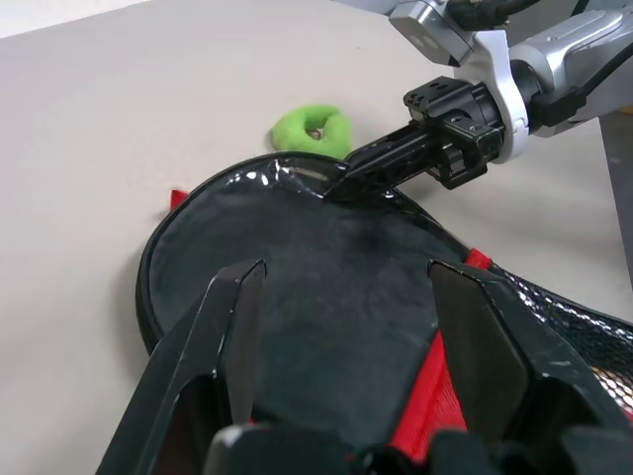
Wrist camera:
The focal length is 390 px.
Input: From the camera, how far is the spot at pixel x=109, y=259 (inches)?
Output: roughly 8.4 inches
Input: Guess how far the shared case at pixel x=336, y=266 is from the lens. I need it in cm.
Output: roughly 23.0 centimeters
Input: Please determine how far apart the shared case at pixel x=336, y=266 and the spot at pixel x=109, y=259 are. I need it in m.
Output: roughly 0.127 meters
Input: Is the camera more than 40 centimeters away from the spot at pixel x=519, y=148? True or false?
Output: false
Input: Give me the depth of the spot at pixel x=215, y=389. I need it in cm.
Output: roughly 6.2 centimeters
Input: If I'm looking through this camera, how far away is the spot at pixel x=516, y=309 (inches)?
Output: roughly 2.9 inches
